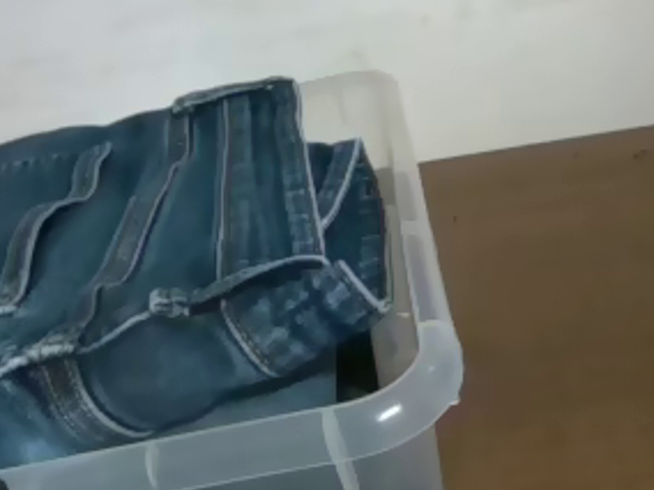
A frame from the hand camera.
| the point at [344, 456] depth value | 171 millimeters |
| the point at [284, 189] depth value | 306 millimeters |
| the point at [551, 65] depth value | 583 millimeters |
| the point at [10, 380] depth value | 236 millimeters |
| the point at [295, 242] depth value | 262 millimeters |
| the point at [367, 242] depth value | 267 millimeters |
